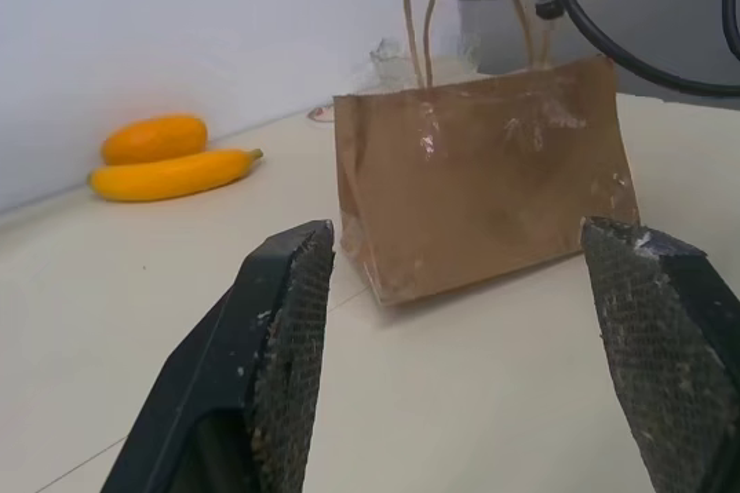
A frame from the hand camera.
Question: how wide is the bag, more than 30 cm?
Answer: No.

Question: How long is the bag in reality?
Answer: ~19.9 cm.

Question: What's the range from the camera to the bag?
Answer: ~34.1 cm.

